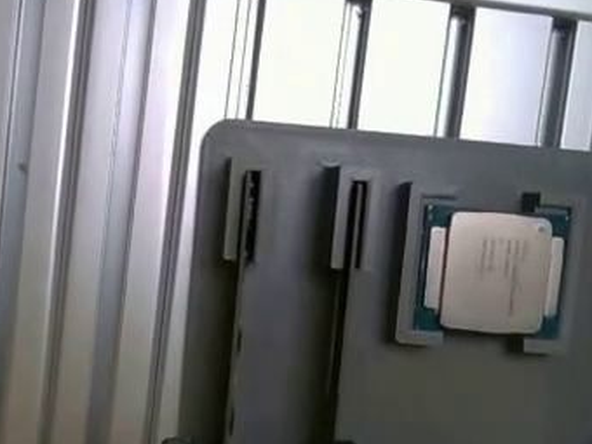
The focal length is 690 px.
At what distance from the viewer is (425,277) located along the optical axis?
9.98 inches

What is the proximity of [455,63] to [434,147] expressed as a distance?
0.119 ft

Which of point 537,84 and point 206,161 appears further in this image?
point 537,84

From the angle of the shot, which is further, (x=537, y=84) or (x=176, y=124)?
(x=537, y=84)

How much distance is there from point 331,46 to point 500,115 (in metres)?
0.070

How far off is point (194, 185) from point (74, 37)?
0.071 m

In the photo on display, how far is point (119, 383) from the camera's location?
25.3 centimetres

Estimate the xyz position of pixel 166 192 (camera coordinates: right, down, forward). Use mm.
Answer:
(-49, -11, 257)

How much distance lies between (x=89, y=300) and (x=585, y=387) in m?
0.193

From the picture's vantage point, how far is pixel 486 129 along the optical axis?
27.7cm

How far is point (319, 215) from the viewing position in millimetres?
260

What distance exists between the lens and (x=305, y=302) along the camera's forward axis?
258mm

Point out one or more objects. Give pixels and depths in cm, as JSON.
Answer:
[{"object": "ram", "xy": [239, 359], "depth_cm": 25.4}, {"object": "square processor", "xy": [491, 272], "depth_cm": 25.5}, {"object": "grey holder", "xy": [481, 411], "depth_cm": 26.9}]

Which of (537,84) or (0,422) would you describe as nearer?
(0,422)

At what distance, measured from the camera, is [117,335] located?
0.253m

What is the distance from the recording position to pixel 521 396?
272 mm

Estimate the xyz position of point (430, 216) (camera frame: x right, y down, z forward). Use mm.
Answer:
(47, -2, 254)

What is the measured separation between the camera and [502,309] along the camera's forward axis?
0.840 ft
